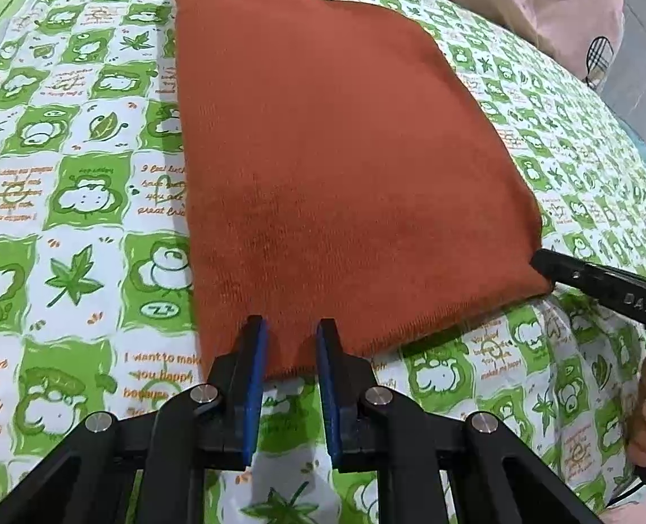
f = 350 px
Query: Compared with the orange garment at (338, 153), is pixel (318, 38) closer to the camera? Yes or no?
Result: no
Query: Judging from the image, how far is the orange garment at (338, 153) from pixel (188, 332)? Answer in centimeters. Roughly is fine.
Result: 11 cm
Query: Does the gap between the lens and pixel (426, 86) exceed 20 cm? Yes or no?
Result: yes
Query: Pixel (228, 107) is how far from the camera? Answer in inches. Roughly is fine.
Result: 6 in
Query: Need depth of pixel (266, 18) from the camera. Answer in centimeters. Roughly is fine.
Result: 21 cm
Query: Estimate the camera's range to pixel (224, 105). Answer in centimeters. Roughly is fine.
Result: 16 cm
